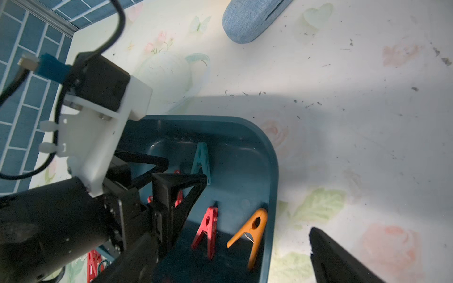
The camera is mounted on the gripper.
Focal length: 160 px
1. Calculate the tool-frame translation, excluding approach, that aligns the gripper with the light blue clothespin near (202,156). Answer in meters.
To line the gripper up with the light blue clothespin near (202,156) in its own frame, it should move 0.038 meters left and 0.022 meters down.
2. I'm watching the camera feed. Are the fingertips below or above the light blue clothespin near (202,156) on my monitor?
The fingertips appear below the light blue clothespin near (202,156) in the photo.
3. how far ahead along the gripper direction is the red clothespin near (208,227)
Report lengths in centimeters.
Along where the gripper points, the separation between its tips and the red clothespin near (208,227) is 7.3 centimeters.
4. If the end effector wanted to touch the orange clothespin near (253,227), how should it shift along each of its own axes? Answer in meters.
Measured from the fingertips in gripper coordinates, the orange clothespin near (253,227) lies 0.028 meters right, 0.068 meters down and 0.060 meters forward.
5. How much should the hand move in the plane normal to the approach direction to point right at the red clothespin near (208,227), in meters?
Aligning the claw with the red clothespin near (208,227) in the gripper's frame takes 0.026 meters left and 0.085 meters down.
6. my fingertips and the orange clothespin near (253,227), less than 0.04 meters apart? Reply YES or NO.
NO
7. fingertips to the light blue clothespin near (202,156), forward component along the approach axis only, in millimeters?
Depth-wise, along the approach, the light blue clothespin near (202,156) lies in front of the fingers by 127 millimeters.
